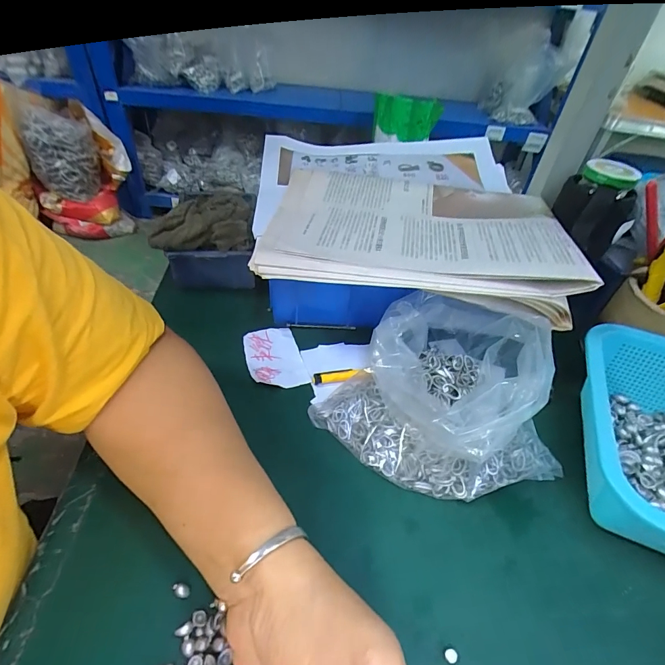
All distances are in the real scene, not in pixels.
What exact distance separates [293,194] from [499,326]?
0.261 m

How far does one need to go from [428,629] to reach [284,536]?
0.117 metres

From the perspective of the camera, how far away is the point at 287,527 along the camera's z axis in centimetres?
21.3

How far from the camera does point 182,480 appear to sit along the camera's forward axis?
225 mm

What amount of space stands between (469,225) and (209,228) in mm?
263

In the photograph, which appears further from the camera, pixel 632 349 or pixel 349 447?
pixel 632 349

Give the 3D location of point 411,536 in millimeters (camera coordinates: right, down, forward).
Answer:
(56, 145, 275)

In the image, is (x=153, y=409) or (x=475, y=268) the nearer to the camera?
(x=153, y=409)

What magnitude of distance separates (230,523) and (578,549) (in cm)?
25.0

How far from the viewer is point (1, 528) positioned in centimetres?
20.3

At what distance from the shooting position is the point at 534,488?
308 mm

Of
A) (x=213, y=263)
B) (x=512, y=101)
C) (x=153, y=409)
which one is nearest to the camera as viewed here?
(x=153, y=409)

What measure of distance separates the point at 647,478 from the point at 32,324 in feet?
1.417

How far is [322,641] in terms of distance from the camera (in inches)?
6.48

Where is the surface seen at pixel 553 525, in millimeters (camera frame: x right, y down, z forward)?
(166, 145, 291)

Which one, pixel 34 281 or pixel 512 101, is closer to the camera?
pixel 34 281

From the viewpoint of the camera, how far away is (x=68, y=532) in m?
0.257

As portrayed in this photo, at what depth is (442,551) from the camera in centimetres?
27.1

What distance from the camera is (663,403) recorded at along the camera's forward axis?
1.175ft

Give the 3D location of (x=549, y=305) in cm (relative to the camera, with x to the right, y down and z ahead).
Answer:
(17.7, -2.2, 31.4)

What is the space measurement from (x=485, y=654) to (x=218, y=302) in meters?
0.386

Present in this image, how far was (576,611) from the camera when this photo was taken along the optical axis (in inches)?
9.87

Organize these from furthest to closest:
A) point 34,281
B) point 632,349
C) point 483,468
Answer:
point 632,349 > point 483,468 > point 34,281
